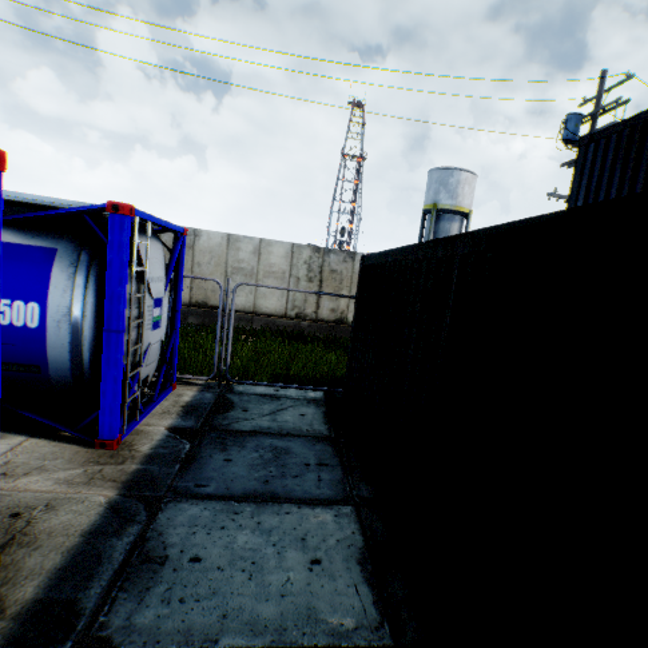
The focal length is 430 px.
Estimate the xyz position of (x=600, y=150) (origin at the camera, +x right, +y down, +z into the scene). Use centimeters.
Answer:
(535, -334, 800)

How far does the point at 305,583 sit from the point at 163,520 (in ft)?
5.13

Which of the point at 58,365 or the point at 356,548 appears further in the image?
the point at 58,365

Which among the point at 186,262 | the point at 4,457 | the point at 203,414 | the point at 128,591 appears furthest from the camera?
the point at 186,262

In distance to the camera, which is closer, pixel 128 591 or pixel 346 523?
pixel 128 591

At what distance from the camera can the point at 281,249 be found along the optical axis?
667 inches

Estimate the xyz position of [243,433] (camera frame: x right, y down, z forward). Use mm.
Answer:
(-1199, 1675, 6525)

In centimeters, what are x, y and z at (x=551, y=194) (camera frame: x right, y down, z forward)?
(709, -401, 1297)

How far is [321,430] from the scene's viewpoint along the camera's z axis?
22.9ft

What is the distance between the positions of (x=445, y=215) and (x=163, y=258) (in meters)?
31.6

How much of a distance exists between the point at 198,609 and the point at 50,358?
373 centimetres

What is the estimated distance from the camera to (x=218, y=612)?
308cm

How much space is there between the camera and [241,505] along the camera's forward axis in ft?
14.8

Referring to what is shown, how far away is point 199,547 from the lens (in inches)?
149

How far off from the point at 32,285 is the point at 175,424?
8.60ft

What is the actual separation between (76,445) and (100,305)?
1.80 m

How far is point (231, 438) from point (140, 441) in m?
1.18

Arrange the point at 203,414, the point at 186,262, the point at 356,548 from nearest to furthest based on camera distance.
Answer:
the point at 356,548, the point at 203,414, the point at 186,262

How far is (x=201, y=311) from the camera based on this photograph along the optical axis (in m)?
17.0

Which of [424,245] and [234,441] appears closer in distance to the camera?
[424,245]

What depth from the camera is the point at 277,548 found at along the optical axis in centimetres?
386

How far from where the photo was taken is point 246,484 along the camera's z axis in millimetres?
4986

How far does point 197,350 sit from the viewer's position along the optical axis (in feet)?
37.4
